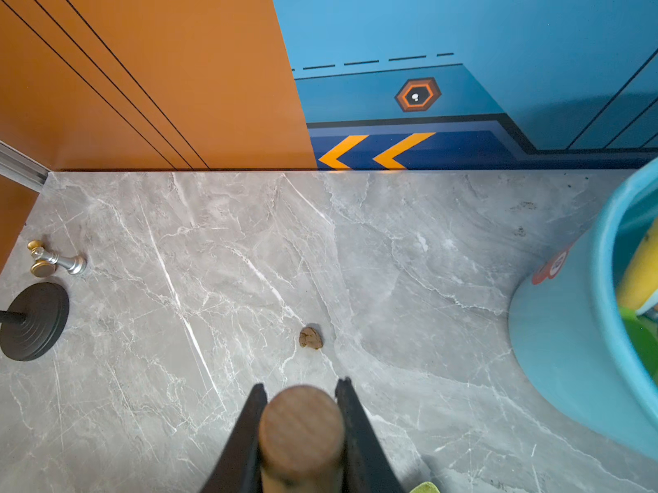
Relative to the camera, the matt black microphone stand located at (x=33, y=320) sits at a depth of 15.4 inches.
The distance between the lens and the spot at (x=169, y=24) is 10.1 inches.
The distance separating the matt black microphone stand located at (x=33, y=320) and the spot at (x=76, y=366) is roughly 4.1 inches.
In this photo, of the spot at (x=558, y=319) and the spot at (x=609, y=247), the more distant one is the spot at (x=558, y=319).
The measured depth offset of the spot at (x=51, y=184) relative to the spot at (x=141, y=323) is 4.6 inches.
